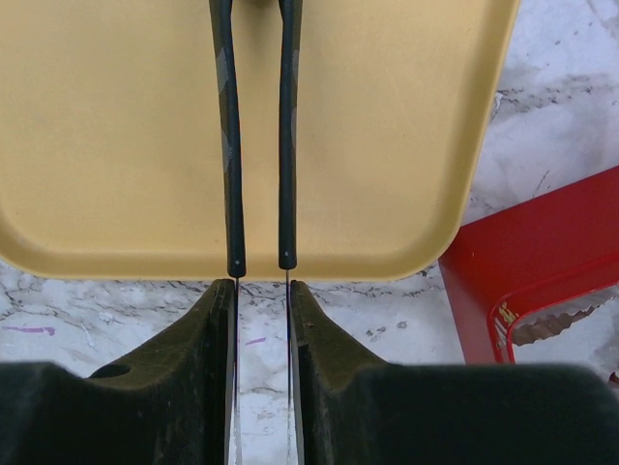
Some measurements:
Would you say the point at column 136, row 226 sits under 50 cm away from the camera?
yes
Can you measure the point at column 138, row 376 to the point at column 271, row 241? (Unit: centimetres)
approx. 14.5 cm
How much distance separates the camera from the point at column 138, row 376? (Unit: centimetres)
approx. 6.2 cm
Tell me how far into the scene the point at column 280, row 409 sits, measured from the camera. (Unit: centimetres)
approx. 26.5 cm
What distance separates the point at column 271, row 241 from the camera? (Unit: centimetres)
approx. 20.6 cm
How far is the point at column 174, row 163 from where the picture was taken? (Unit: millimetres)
approx. 182 mm
